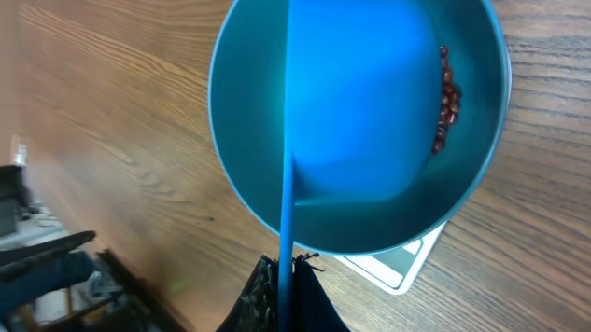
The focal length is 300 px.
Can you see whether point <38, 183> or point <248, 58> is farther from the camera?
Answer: point <38, 183>
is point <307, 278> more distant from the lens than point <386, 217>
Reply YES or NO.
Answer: NO.
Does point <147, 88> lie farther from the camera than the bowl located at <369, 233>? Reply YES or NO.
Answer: YES.
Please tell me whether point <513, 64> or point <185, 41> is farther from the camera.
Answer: point <185, 41>
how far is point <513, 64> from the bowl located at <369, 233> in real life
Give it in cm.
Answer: 14.4
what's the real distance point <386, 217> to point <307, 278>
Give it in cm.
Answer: 11.3
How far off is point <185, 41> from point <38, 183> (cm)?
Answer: 62.9
